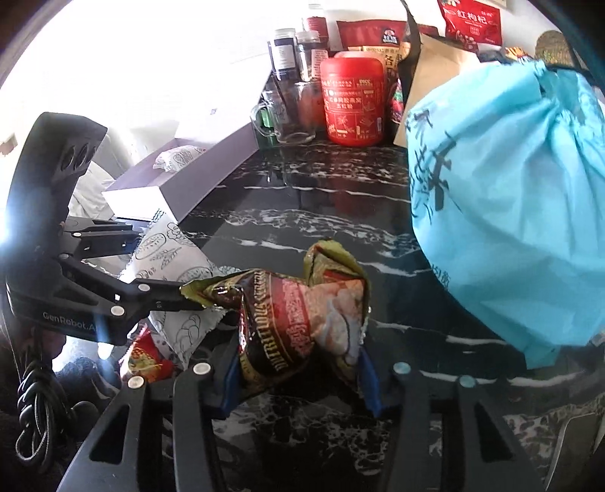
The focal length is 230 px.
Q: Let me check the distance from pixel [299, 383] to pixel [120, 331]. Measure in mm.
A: 106 mm
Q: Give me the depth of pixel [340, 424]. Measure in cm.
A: 11.0 cm
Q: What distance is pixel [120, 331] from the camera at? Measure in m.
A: 0.083 m
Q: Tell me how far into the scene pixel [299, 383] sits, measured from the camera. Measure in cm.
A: 13.1 cm
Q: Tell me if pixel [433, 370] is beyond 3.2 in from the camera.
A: yes
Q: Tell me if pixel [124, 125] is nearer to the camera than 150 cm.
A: yes
